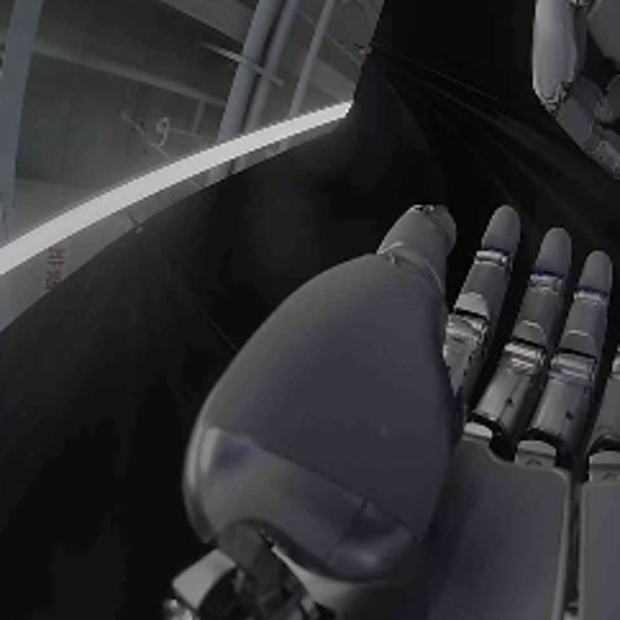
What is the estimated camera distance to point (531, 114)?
1.007 metres

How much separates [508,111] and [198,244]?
1.168 m

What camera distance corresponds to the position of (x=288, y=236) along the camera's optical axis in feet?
3.129

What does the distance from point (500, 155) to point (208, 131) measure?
210.4cm

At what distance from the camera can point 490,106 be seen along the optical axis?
3.761ft

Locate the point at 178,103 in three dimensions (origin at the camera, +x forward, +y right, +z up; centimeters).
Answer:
(223.9, -97.8, 110.8)

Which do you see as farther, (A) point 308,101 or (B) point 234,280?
(A) point 308,101

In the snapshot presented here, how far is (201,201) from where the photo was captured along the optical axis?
102.7 cm

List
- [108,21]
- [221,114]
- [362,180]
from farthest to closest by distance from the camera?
[221,114]
[108,21]
[362,180]

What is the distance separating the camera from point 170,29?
1.940 m

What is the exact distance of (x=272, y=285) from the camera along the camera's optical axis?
0.859 m

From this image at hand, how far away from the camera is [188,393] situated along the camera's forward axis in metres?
0.688

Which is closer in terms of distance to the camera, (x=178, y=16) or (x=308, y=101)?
(x=178, y=16)

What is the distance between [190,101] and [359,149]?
1.677 metres

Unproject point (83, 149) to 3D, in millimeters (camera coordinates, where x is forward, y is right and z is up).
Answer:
(2034, -1560, 765)

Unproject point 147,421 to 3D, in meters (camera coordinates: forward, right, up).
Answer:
(0.647, -0.314, -0.176)

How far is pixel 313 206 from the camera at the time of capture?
1029 mm

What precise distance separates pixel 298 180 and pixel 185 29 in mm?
1680

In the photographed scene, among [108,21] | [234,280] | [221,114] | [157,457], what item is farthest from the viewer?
[221,114]

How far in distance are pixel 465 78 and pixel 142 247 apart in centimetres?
123.4

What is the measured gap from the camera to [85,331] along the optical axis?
2.449 feet

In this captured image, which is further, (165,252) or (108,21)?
(108,21)

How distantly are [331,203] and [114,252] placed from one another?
638 millimetres
